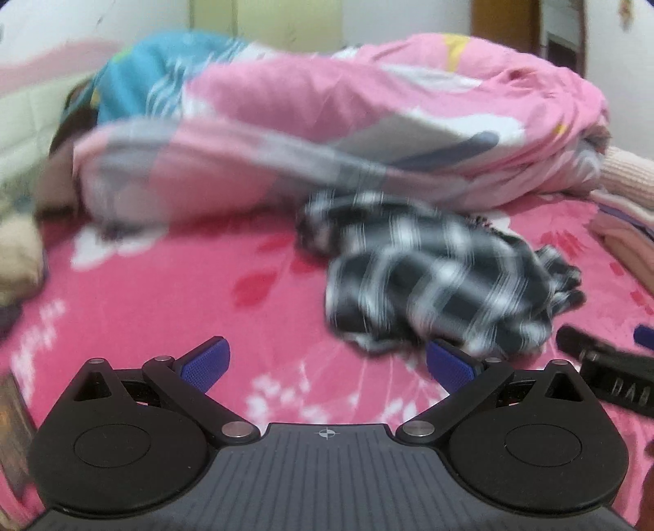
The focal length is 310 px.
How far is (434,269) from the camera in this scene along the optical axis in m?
0.267

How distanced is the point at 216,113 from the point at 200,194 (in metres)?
0.125

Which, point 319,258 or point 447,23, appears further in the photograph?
point 447,23

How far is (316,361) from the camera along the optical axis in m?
0.268

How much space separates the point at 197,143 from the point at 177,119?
66 millimetres

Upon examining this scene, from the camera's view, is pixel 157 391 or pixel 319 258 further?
pixel 319 258

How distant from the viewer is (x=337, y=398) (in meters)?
0.235

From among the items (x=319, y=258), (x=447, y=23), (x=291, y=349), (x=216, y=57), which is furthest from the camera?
(x=447, y=23)

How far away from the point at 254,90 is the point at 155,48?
0.296 m

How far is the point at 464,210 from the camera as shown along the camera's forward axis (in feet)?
1.584

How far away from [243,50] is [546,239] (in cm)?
85.4

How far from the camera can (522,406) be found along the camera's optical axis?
0.063 m

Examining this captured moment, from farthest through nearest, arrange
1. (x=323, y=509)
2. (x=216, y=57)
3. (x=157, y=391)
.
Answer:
(x=216, y=57)
(x=157, y=391)
(x=323, y=509)

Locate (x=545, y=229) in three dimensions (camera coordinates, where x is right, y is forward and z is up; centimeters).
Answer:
(41.0, 47.2, 7.6)

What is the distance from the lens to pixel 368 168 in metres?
0.402

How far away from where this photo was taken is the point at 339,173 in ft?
1.330

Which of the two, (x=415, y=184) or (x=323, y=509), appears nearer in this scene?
(x=323, y=509)

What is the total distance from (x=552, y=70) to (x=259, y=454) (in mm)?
877

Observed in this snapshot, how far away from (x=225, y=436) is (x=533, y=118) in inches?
24.53

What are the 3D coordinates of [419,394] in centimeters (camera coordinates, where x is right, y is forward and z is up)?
(7.7, 23.7, -10.6)

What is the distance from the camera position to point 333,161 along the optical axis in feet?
1.300

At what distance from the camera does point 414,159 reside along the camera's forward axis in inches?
15.87

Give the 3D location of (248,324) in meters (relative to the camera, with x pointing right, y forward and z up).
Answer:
(-0.082, 0.305, -0.057)
